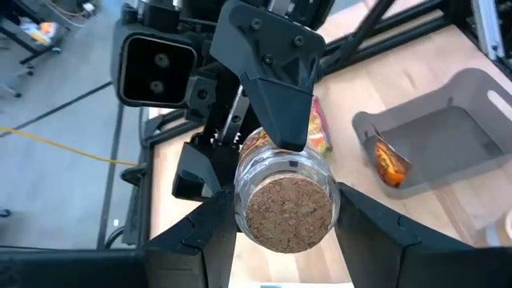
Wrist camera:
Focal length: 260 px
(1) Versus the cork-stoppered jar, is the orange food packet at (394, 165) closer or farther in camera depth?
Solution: farther
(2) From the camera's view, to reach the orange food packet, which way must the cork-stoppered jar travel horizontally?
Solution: right
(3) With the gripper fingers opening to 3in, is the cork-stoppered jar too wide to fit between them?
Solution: no
